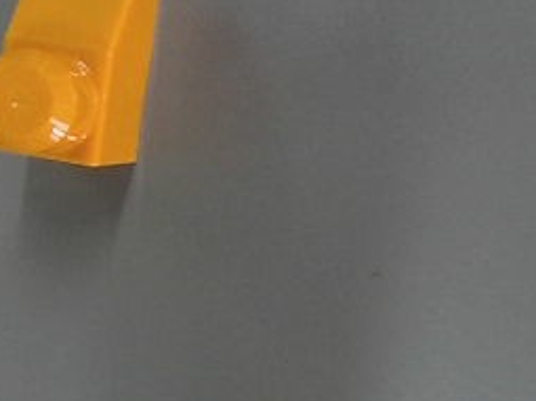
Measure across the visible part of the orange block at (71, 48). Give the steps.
Physical size ≈ 4.2 cm
Edge pixels: (6, 39), (147, 60)
Size in pixels = √((147 − 6)² + (60 − 39)²) = 143 px
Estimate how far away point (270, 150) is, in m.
0.29
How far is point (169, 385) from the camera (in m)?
0.31
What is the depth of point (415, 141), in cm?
28.9
